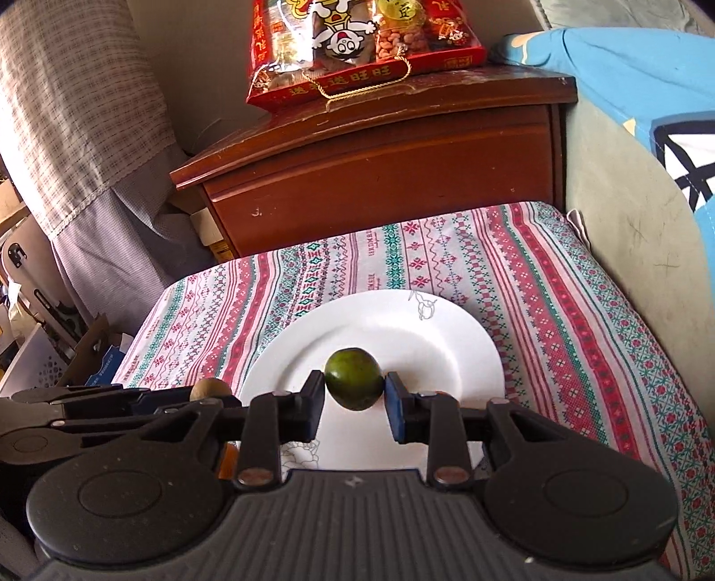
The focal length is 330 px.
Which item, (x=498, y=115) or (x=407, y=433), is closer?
(x=407, y=433)

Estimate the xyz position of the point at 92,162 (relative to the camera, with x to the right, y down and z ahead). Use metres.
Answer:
(-0.465, -0.248, 0.420)

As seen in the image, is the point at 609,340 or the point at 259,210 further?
the point at 259,210

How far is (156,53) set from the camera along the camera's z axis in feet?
1.815

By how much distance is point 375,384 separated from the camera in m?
0.142

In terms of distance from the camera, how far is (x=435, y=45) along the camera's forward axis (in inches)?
14.80

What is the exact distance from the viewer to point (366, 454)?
0.203 m

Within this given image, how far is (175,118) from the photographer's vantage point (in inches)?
26.63

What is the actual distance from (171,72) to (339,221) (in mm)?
674

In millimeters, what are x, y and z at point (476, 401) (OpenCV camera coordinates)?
(80, 65, 199)

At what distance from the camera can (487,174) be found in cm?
33.4

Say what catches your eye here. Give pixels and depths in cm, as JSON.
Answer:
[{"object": "green fruit", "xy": [353, 385], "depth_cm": 14.0}]

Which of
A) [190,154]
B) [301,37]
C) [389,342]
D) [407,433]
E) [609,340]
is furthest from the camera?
[190,154]

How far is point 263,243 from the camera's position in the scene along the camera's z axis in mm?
436

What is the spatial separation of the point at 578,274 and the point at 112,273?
743 millimetres

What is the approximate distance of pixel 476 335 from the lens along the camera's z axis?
236 mm

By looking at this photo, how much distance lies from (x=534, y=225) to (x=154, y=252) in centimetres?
62.3

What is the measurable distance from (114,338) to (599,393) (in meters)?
0.782
